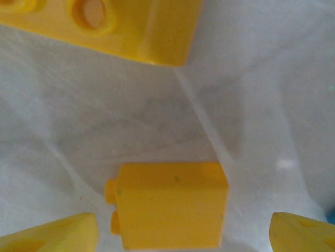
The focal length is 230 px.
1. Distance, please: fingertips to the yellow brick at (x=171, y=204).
Approx. 19 mm.
